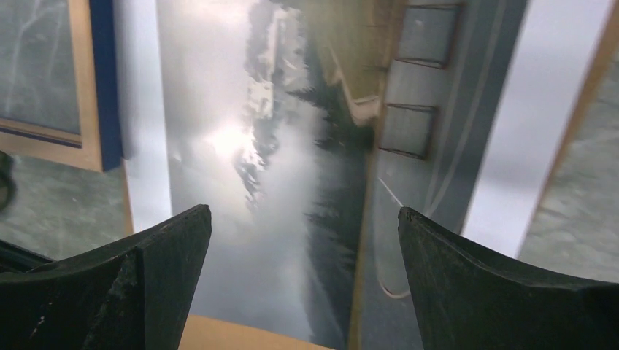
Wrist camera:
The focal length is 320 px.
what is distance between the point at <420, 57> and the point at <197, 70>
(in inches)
Roughly 5.8 inches in a straight line.
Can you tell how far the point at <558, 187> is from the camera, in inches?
Around 7.8 inches.
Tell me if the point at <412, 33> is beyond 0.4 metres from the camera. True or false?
False
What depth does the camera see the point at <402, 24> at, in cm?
That's 18.3 centimetres.
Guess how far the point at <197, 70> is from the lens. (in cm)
I'd estimate 21.7 centimetres.
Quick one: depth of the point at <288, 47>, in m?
I'd estimate 0.200 metres.
